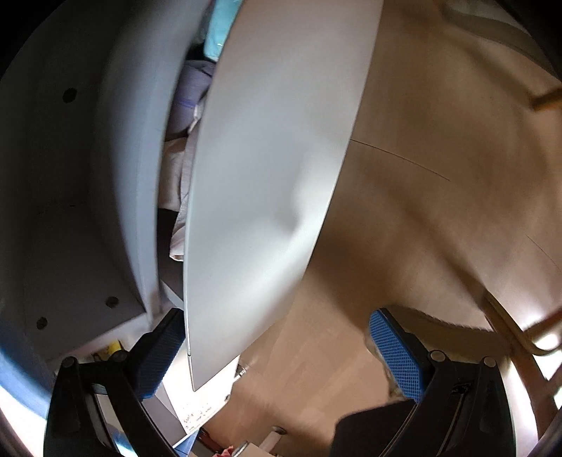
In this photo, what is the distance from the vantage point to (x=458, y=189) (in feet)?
0.72

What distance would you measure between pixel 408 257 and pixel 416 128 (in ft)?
0.64

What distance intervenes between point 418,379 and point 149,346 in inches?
4.24

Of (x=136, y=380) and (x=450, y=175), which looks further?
(x=450, y=175)

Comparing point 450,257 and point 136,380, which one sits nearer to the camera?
point 136,380

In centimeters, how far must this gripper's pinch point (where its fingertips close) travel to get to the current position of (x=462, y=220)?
29.3

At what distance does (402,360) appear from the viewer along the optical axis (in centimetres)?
7.0

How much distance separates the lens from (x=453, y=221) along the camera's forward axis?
0.787ft

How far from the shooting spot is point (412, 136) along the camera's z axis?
9.47 inches

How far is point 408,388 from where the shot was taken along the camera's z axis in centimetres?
6.0

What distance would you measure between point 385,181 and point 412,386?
292 mm

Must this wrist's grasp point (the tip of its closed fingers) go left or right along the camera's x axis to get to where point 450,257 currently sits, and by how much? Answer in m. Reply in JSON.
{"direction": "right", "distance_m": 0.261}

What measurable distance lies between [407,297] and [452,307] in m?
0.09

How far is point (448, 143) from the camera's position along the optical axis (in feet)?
0.69

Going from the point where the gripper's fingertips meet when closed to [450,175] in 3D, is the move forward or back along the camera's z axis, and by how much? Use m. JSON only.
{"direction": "forward", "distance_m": 0.093}

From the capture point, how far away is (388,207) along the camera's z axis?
0.29 m

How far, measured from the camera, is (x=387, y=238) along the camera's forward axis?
30.7 cm

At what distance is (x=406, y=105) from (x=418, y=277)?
26.6 cm

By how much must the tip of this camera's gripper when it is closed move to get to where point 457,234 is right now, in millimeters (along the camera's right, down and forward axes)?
(264, -47, 110)

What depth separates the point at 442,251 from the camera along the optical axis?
260 mm

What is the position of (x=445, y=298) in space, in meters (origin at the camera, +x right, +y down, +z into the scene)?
(0.272, 0.091, 0.269)

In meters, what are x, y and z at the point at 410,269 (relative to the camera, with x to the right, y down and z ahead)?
(0.208, 0.041, 0.296)

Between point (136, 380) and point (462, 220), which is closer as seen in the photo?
point (136, 380)

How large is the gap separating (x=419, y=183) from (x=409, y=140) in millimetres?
65

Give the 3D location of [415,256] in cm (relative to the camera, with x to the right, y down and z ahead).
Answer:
(21.1, 2.0, 28.8)
